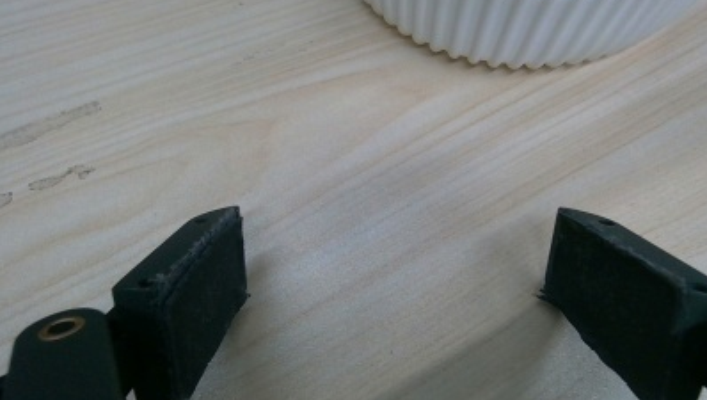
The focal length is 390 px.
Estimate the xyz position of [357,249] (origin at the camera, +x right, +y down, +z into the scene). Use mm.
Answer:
(1, 15, 115)

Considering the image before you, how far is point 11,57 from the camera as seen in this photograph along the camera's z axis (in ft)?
0.508

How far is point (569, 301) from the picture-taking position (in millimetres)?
84

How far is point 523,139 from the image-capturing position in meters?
0.132

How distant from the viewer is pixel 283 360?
101mm

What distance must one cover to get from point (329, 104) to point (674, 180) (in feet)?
0.388

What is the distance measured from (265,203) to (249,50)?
2.72 inches

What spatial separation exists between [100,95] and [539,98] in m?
0.162

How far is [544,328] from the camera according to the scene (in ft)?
0.338

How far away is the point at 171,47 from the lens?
156 mm

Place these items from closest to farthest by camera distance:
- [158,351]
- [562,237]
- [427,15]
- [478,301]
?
[158,351] → [562,237] → [478,301] → [427,15]

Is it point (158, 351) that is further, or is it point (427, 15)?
point (427, 15)

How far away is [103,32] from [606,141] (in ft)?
0.651

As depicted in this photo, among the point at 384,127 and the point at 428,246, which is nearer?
the point at 428,246

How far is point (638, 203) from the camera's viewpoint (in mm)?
119

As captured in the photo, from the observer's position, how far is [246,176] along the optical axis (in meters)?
0.127

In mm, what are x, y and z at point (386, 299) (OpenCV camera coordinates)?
(9, 28, 108)

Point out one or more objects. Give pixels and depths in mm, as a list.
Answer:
- white basket (528, 31): 123 mm
